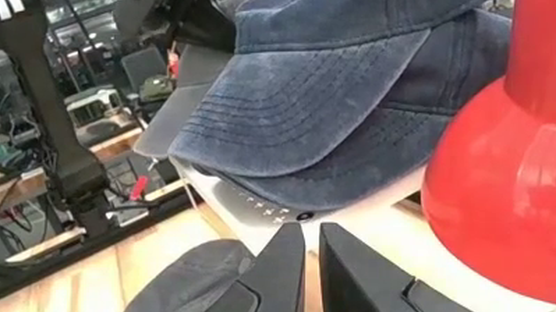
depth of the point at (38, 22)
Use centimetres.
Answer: The point at (38, 22) appears at a camera distance of 59.7 cm.
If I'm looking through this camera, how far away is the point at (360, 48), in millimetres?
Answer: The camera is separated from the point at (360, 48) by 247 mm.
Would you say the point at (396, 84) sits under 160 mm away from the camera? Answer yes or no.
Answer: no
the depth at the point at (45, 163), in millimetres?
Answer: From the viewpoint of this photo, the point at (45, 163) is 682 mm away.
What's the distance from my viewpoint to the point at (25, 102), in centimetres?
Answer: From the lens, the point at (25, 102) is about 65.6 cm away.
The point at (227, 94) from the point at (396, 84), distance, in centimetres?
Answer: The estimated distance from the point at (396, 84) to the point at (227, 94) is 9.3 cm.
